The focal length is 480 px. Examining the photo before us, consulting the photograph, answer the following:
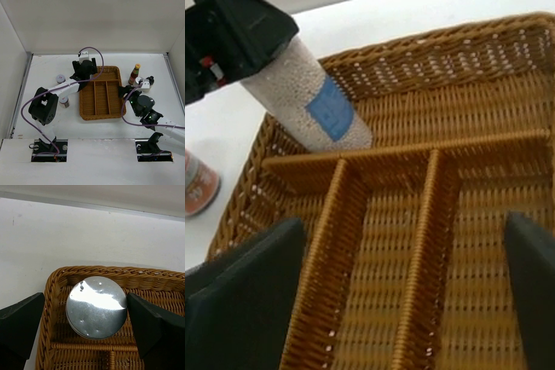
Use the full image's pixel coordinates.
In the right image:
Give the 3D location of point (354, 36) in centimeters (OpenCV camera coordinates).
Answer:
(-1.8, -18.5, 59.1)

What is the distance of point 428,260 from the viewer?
1.064 feet

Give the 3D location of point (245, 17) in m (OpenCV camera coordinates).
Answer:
(-0.077, -0.105, 0.300)

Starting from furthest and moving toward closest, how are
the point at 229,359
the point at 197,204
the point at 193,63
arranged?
the point at 197,204 > the point at 193,63 > the point at 229,359

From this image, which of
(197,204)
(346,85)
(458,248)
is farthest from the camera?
(197,204)

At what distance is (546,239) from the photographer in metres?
0.111

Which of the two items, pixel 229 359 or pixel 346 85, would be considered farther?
pixel 346 85

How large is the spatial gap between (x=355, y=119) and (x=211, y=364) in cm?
36.1

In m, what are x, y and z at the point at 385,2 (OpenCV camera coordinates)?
(0.020, -0.234, 0.602)

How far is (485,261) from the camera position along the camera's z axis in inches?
13.47

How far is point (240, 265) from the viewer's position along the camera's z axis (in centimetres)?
10.5

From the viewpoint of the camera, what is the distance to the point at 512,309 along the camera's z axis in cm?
31.8

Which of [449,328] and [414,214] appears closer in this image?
[449,328]

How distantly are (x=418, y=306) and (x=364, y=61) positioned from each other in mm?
253

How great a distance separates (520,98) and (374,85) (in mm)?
151

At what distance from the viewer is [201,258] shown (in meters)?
0.502

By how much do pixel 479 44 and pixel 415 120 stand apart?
0.304 ft

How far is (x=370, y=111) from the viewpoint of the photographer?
486 mm

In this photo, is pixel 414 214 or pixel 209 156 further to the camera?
pixel 209 156

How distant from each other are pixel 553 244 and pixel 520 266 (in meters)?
0.014

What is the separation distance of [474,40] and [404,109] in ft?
0.321

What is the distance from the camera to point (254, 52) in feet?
0.973

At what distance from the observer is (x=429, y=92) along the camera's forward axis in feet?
1.510
